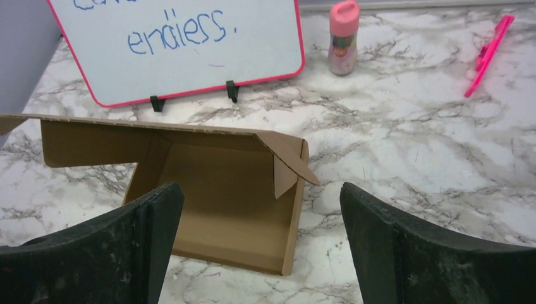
- Left or right of the claw is the whiteboard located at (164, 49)?
- Left.
- What distance lies between the cardboard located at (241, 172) and the tips of the gripper? A rough figure will do. Say it as you would aloud.
- Twelve inches.
- Tell me how much farther the gripper must advance to line up with the whiteboard. A rough figure will do. Say it as you would aloud.
- Fourteen inches.
- Relative to my gripper, is the pink-capped bottle on the left or the right?
- Right.
